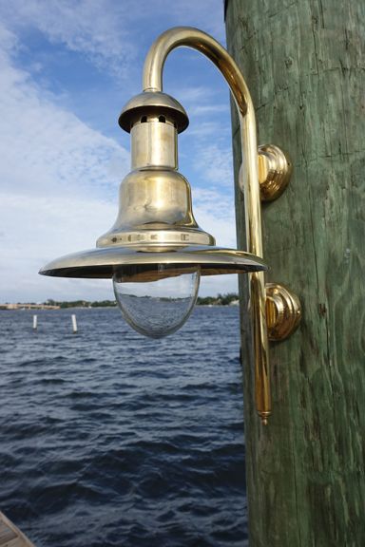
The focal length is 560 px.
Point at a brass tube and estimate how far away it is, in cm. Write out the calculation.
Pixel: (245, 175)
Endpoints: (194, 29), (265, 423)
Apparent size = √((265 − 194)² + (423 − 29)²) = 400 px
Actual size ≈ 50.2 cm
Distance from the camera = focal length × actual size / apparent size = 560 × 50.2 / 400 = 70.3 cm
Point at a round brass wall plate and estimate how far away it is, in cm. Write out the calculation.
Pixel: (273, 172)
Endpoints: (272, 200), (273, 144)
Apparent size = √((273 − 272)² + (200 − 144)²) = 56 px
Actual size ≈ 7.4 cm
Distance from the camera = focal length × actual size / apparent size = 560 × 7.4 / 56 = 74.0 cm
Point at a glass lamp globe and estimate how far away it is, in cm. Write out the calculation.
Pixel: (157, 300)
Endpoints: (119, 307), (197, 293)
Apparent size = √((197 − 119)² + (307 − 293)²) = 79 px
Actual size ≈ 8.0 cm
Distance from the camera = focal length × actual size / apparent size = 560 × 8.0 / 79 = 56.7 cm
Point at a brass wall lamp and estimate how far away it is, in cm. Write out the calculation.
Pixel: (171, 226)
Endpoints: (165, 32), (265, 423)
Apparent size = √((265 − 165)² + (423 − 32)²) = 404 px
Actual size ≈ 41.6 cm
Distance from the camera = focal length × actual size / apparent size = 560 × 41.6 / 404 = 57.7 cm
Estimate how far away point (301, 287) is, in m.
0.720
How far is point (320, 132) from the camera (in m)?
0.726
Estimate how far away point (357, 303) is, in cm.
69.4
